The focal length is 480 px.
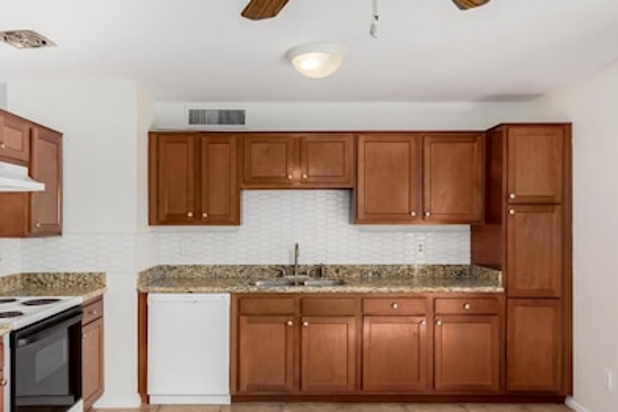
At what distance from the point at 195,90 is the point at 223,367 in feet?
7.20

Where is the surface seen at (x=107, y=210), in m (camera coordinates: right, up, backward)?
(-1.54, -0.04, -3.58)

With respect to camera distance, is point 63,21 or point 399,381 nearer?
point 63,21

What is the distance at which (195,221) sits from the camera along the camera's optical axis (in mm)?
3919

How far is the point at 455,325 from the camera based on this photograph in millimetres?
3710

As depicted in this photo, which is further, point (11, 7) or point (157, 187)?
point (157, 187)

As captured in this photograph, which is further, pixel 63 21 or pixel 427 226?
pixel 427 226

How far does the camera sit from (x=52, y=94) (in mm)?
3592

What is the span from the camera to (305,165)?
158 inches

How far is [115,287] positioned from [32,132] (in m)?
1.24

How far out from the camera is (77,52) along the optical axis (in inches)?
117

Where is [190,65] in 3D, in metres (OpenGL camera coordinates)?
(-0.80, 0.94, -3.25)

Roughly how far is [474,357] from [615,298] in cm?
104

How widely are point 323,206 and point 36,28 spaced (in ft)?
8.30

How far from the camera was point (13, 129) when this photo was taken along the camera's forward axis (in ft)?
9.73

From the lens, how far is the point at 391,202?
4.02m

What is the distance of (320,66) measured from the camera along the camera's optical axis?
293cm

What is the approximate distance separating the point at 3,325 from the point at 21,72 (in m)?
1.98

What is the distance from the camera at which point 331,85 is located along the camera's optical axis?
3786 millimetres

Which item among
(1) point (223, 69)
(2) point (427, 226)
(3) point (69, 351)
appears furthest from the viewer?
(2) point (427, 226)

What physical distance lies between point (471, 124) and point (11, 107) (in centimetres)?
376

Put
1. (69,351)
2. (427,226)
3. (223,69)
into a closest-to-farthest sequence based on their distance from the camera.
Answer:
(69,351), (223,69), (427,226)

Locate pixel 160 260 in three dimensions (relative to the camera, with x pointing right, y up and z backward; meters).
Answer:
(-1.31, -0.49, -4.13)
